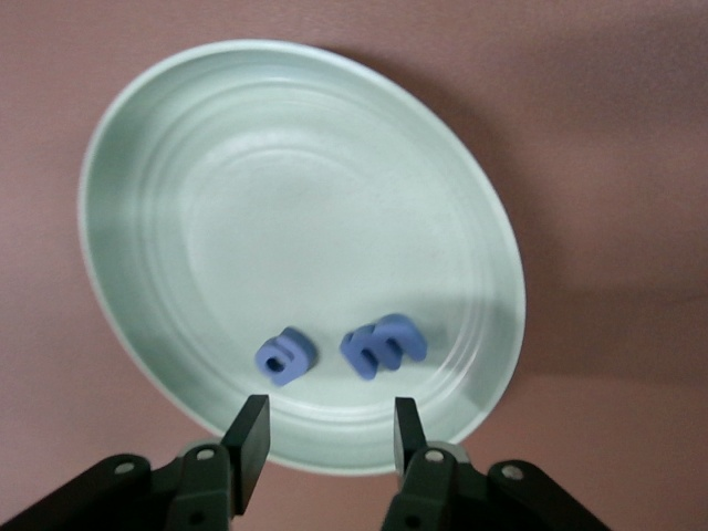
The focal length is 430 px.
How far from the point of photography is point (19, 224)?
247 mm

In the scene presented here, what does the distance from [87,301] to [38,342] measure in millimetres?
71

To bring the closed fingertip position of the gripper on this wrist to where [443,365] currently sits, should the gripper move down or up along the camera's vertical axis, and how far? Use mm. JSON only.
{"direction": "up", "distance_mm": 19}

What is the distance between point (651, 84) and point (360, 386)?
171 millimetres

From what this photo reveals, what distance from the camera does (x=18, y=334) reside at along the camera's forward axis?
0.294 metres

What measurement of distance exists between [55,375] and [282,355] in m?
0.201

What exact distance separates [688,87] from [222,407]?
0.808 feet

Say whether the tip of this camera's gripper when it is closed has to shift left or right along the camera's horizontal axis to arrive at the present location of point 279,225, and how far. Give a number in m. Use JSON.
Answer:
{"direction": "left", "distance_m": 0.025}

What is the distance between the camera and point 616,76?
0.138 meters

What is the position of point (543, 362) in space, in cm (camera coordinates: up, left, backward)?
(-4.1, -8.3, -18.9)

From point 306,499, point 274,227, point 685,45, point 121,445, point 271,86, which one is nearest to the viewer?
point 685,45

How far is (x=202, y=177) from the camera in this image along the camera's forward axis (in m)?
0.194

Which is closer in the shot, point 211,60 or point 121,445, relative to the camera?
point 211,60

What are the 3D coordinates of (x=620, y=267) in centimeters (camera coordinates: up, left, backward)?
(0.1, -10.1, -16.3)

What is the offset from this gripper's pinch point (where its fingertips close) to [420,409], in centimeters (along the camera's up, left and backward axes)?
(-0.4, -4.1, -4.0)

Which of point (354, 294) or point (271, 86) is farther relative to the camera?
point (354, 294)

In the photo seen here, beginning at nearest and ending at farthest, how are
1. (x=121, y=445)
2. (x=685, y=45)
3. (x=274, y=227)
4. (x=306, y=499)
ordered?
(x=685, y=45) → (x=274, y=227) → (x=306, y=499) → (x=121, y=445)

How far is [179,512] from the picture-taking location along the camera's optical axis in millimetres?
90

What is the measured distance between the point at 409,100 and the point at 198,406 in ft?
0.633

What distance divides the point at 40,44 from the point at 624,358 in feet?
0.955

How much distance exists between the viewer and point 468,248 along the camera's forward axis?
167mm

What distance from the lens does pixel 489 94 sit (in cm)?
15.0

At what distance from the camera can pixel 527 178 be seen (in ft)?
0.521

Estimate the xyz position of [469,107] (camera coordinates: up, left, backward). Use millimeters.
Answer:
(59, -40, -154)

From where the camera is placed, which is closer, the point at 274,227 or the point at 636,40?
the point at 636,40

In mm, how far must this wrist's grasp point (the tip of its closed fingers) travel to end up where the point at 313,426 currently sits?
72

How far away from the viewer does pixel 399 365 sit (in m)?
0.197
